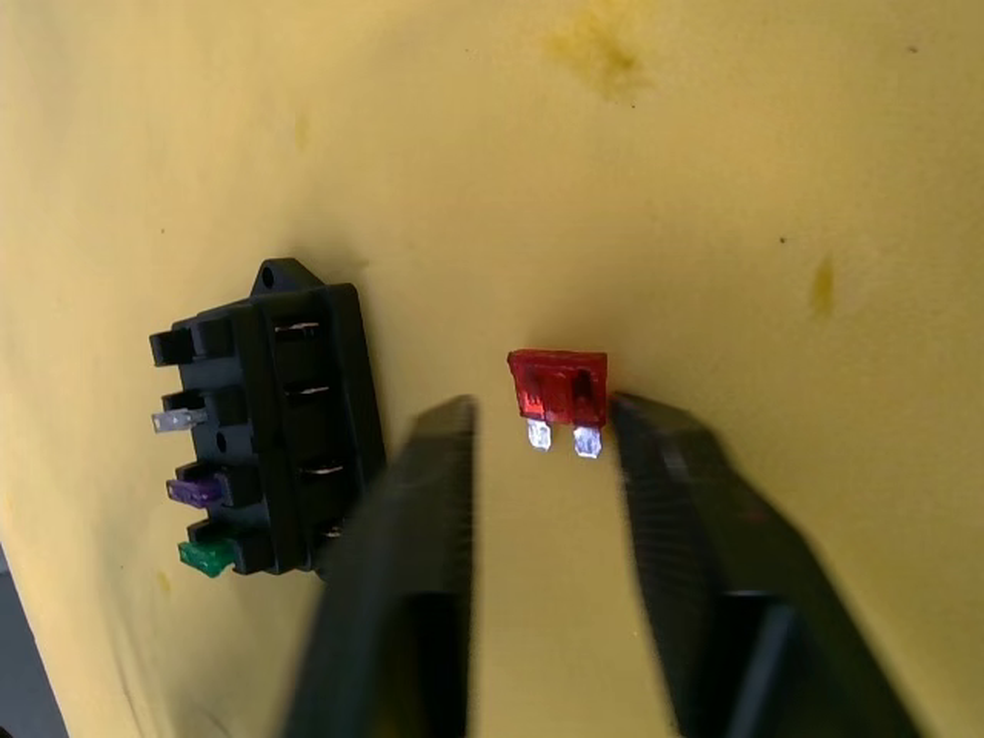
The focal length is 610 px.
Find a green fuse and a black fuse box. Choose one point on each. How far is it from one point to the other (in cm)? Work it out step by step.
Green fuse: at (209, 557), depth ≈ 13.9 cm
Black fuse box: at (274, 400), depth ≈ 13.5 cm
Offset across the image ≈ 4.0 cm
Depth offset = 13.9 - 13.5 = 0.4 cm
Straight-line distance = √(offset across the image² + depth offset²) = √(4.0² + 0.4²) = 4.0 cm
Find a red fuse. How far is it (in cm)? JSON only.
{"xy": [558, 383], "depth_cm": 10.1}
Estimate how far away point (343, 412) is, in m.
0.144
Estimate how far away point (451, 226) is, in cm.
11.9
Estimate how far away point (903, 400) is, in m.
0.077
